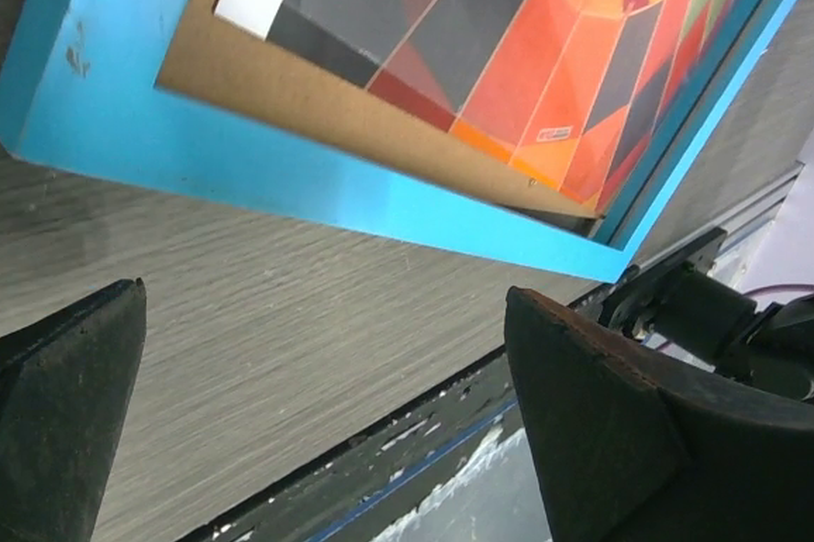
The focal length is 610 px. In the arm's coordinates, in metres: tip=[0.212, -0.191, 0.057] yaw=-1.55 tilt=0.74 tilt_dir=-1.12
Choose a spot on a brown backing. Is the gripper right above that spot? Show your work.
Brown backing: pixel (227, 69)
Where the gripper would land: (224, 216)
Gap right in the picture ≈ 0.002 m
Gap up in the picture ≈ 0.046 m
Picture right, in the arm's axes = (cos(yaw), sin(yaw)) = (cos(-1.55), sin(-1.55)) = (0.021, -1.000)
Picture up, in the arm's axes = (-sin(yaw), cos(yaw)) = (1.000, 0.021)
Move = gap right × picture right + gap up × picture up = 0.002 × (0.021, -1.000) + 0.046 × (1.000, 0.021) = (0.046, -0.001) m
Goal = tip + move = (0.212, -0.191) + (0.046, -0.001) = (0.258, -0.192) m
Distance to move = √(0.046² + (-0.001)²) = 0.046 m
Lined up (within 0.02 m)? 0.046 ≥ 0.02, so no
